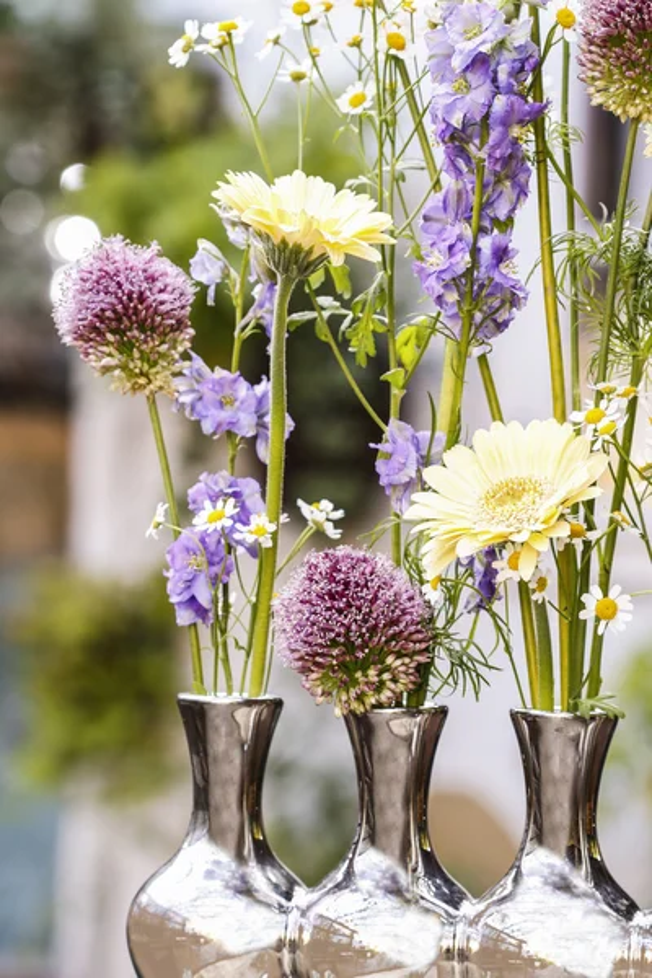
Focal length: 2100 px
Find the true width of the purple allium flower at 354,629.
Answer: 5.5 centimeters
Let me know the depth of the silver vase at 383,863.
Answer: 79.7 centimeters
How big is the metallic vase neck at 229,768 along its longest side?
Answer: 6.3 centimeters
